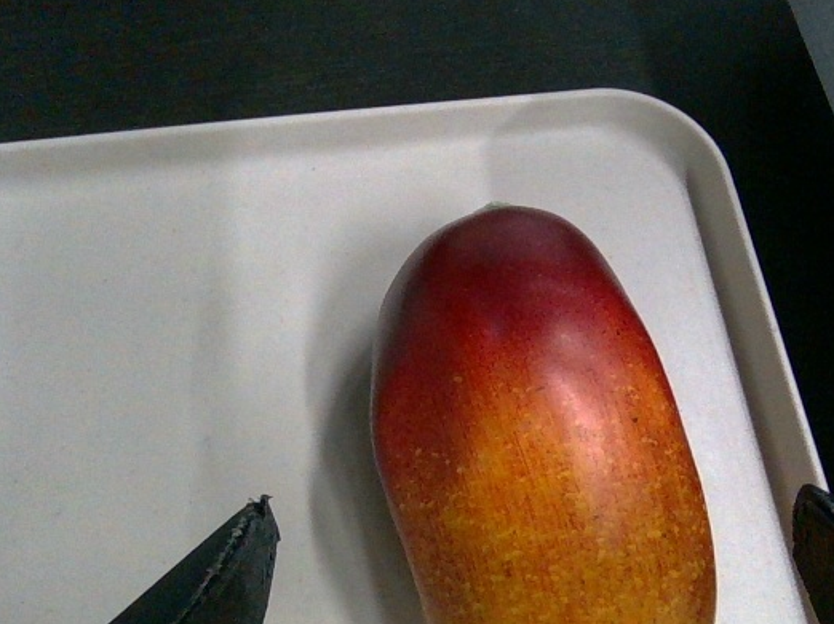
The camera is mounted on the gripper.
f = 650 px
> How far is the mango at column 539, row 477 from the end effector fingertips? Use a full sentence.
From the end effector fingertips to the mango at column 539, row 477 it is 0.3 in.
